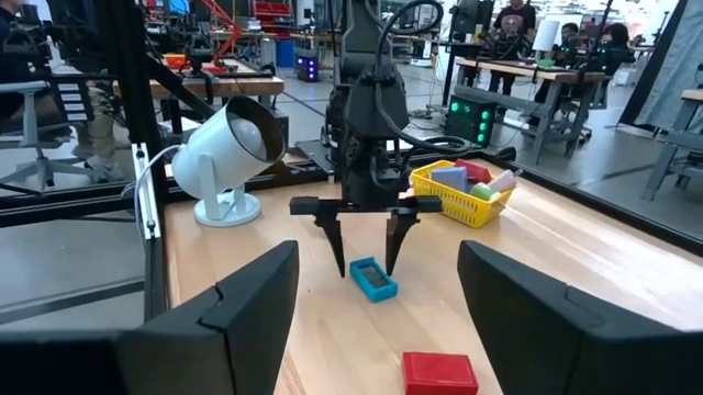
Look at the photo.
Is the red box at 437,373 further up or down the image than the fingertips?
down
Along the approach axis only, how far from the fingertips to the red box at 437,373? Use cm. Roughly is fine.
14
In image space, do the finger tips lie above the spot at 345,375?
yes
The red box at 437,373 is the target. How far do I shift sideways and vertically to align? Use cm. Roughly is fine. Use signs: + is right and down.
[7, 20]
